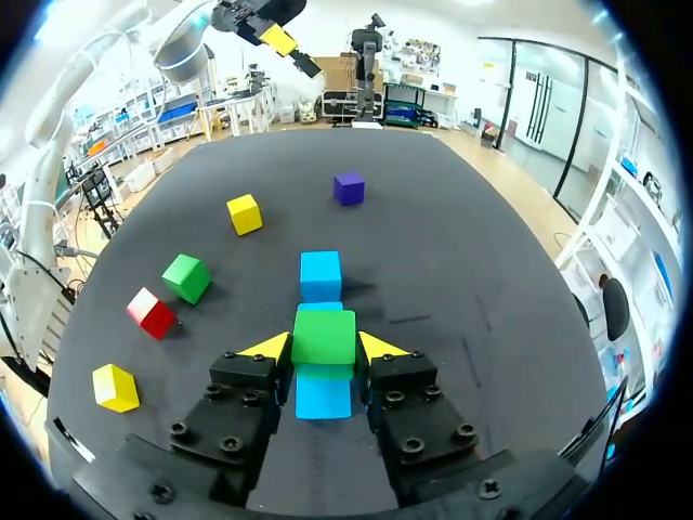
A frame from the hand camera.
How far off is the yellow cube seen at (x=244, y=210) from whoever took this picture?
Approx. 22.9 centimetres
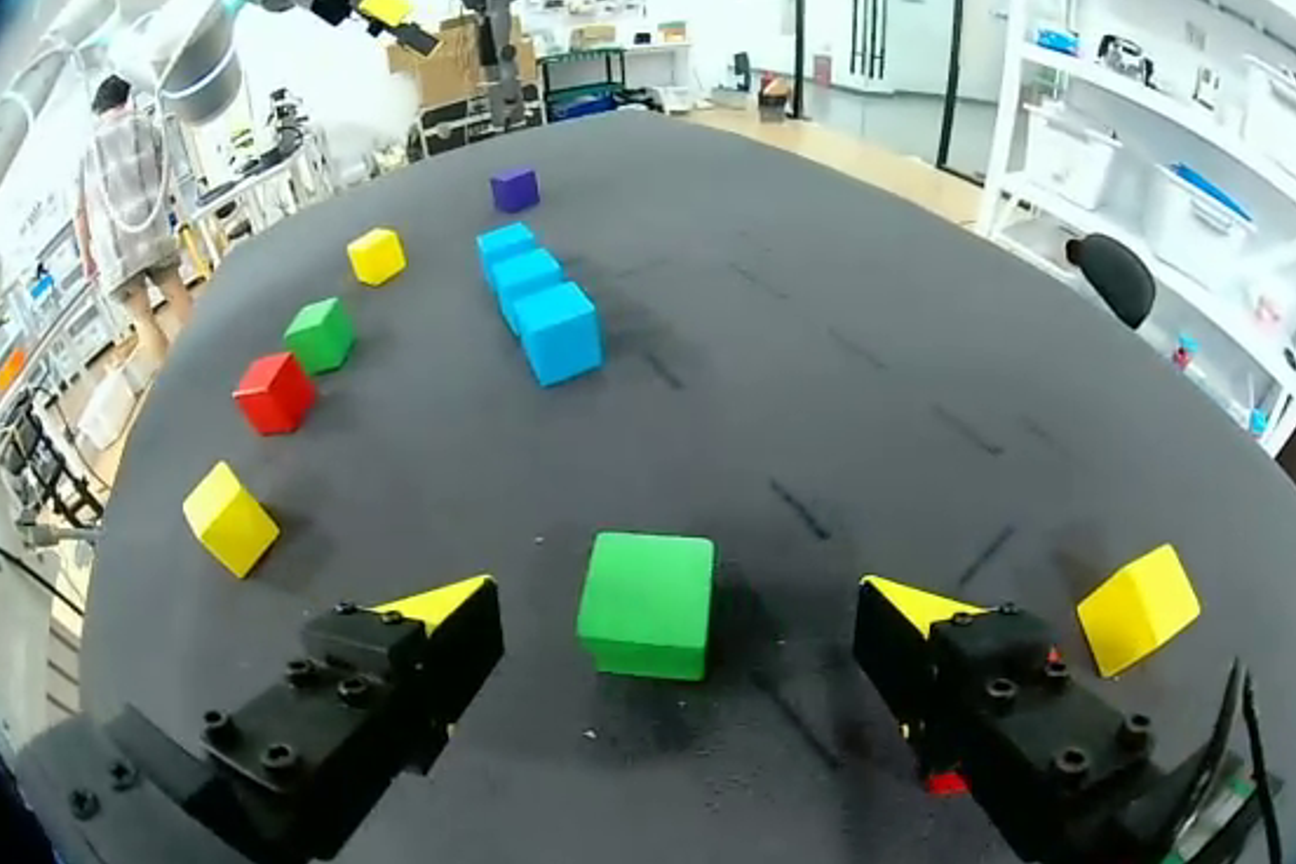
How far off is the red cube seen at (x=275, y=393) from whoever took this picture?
Approx. 17.7 centimetres
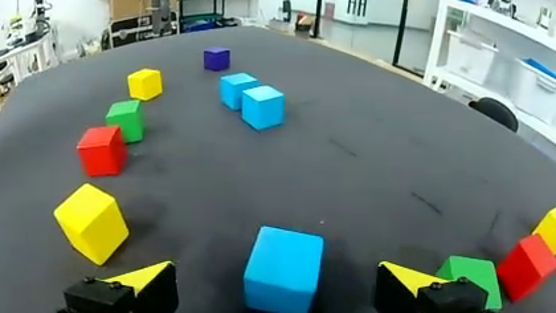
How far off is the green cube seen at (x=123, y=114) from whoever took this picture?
Approx. 21.3 centimetres
